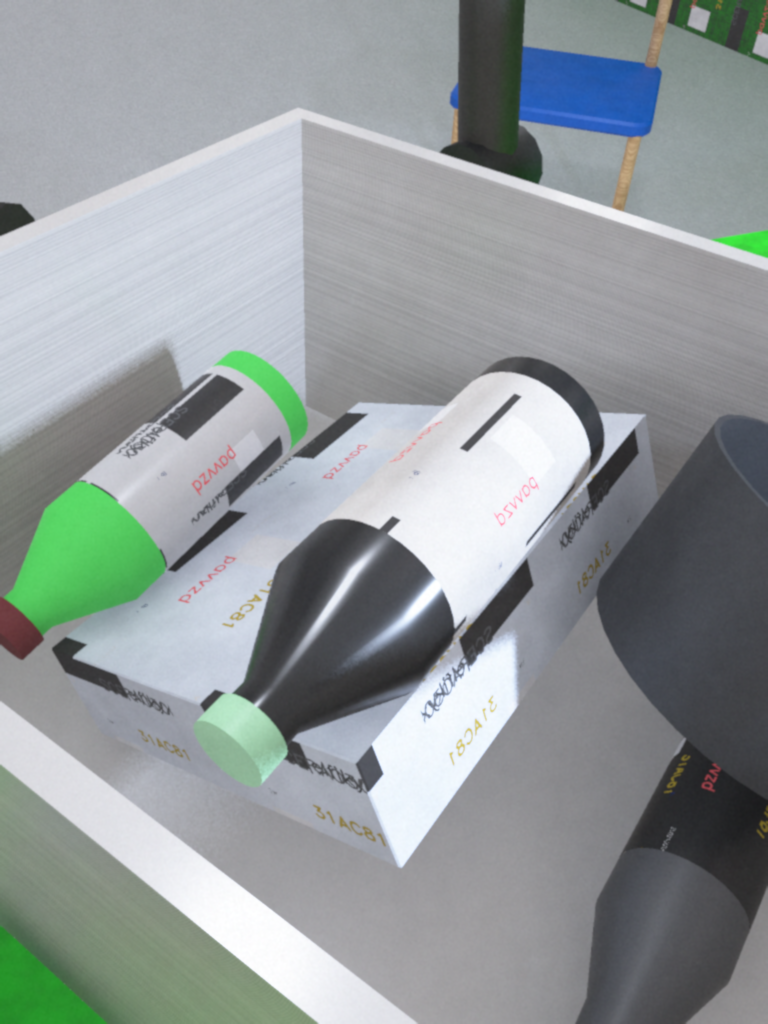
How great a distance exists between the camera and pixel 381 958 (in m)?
0.408

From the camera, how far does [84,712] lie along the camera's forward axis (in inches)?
19.41

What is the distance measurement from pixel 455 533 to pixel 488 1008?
217 millimetres

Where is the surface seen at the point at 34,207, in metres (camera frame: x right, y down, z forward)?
(-0.957, -0.834, 2.487)

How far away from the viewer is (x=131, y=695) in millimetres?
424

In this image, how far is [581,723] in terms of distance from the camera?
50.3cm

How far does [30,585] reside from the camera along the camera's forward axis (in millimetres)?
431

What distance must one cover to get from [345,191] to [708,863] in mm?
422

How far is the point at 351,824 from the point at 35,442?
26.7 cm

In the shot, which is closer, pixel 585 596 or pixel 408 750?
pixel 408 750

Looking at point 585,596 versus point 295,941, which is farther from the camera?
point 585,596

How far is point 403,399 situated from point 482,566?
1.009 ft

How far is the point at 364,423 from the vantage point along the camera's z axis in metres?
0.583

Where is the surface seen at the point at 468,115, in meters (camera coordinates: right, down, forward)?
(0.061, -0.286, 0.655)

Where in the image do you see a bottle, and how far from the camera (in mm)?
(407, 561), 322 mm

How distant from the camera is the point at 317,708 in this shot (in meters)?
0.309

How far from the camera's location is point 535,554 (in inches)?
16.21

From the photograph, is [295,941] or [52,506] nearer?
[295,941]
